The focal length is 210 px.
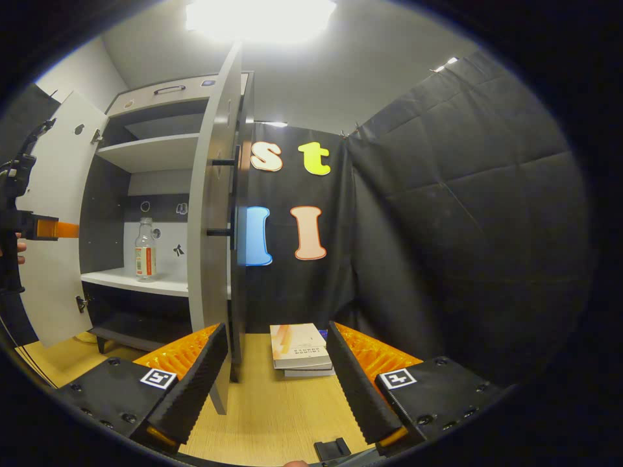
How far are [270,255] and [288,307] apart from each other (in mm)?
330

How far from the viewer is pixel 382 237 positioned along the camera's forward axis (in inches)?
38.93

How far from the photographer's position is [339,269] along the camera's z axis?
1140mm

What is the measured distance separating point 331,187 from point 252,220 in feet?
1.842

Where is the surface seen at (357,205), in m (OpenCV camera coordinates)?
(0.276, -0.187, 1.190)

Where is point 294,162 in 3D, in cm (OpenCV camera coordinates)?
(-8.4, -47.0, 114.1)

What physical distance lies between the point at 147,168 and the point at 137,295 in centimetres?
60.6

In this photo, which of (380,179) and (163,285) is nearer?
(163,285)

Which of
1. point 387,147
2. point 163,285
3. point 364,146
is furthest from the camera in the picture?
point 364,146

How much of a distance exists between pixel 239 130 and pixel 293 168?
694 mm

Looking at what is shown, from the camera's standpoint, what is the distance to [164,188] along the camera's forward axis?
663mm

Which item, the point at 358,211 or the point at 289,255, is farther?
the point at 358,211

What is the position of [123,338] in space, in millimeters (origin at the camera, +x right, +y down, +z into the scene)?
(-563, 377, 357)

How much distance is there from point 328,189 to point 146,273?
103.5 centimetres

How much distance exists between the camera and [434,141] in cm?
67.2

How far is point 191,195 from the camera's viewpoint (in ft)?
0.647

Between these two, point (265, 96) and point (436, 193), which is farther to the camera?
point (265, 96)

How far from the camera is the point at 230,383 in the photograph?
0.438 m

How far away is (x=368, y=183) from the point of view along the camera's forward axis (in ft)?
3.640

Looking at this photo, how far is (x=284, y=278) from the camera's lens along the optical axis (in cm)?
98.8

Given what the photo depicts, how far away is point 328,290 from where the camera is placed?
1097mm

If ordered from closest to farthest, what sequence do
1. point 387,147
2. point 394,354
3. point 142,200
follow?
point 394,354, point 142,200, point 387,147

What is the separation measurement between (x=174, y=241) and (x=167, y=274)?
171mm
